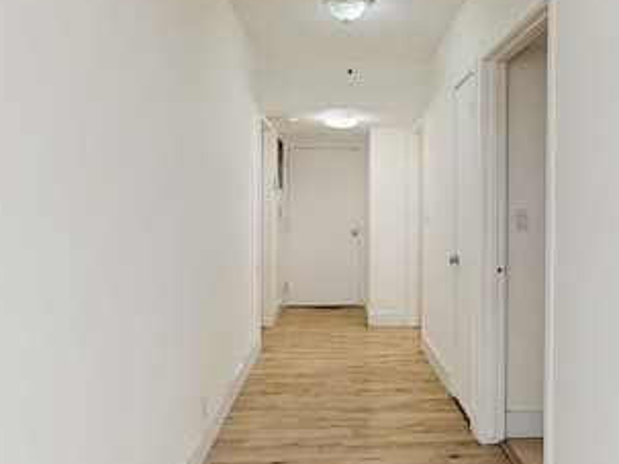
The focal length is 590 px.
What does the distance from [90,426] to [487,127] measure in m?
2.18

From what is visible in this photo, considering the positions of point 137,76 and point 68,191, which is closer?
point 68,191

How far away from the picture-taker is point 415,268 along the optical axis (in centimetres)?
572

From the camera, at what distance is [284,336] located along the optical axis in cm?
551

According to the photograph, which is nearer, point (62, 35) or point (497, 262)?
point (62, 35)

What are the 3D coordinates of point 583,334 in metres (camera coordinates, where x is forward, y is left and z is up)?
(1.76, -0.86, -0.32)

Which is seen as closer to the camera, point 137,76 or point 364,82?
point 137,76

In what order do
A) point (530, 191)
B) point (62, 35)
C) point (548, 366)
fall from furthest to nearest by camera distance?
point (530, 191), point (548, 366), point (62, 35)

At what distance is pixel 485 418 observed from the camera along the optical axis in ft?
9.79

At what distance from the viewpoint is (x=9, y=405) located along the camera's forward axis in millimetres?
1274

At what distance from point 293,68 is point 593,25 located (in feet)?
10.1

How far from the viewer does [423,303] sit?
15.6 ft

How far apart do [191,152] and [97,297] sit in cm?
103

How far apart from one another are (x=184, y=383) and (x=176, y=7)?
1506 millimetres

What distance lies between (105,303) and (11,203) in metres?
0.54

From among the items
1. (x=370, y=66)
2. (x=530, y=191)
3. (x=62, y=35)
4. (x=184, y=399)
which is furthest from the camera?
(x=370, y=66)

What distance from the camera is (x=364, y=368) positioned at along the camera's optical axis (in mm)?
4393

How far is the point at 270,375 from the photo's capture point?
14.0 feet

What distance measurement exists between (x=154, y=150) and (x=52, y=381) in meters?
0.91

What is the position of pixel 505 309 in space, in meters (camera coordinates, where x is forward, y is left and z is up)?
(3.00, -1.04, -0.41)

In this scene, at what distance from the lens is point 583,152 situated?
5.67 feet

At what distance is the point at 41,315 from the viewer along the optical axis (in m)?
1.40

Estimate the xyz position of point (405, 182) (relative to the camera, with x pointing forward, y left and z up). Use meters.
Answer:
(5.79, -0.98, 0.49)
